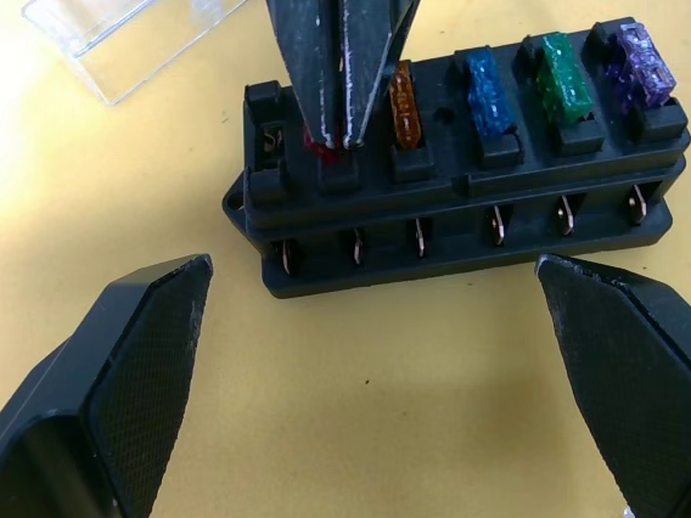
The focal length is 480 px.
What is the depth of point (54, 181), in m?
0.151
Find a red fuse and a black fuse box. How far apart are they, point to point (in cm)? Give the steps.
Red fuse: at (403, 94), depth ≈ 10.5 cm
Black fuse box: at (375, 214), depth ≈ 10.6 cm
Offset in the image plane ≈ 2.7 cm
Depth offset = 10.6 − 10.5 = 0.1 cm
Distance = √(offset in the image plane² + depth offset²) = √(2.7² + 0.1²) = 2.7 cm
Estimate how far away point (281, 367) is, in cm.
11.4
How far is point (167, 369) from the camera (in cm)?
7.5
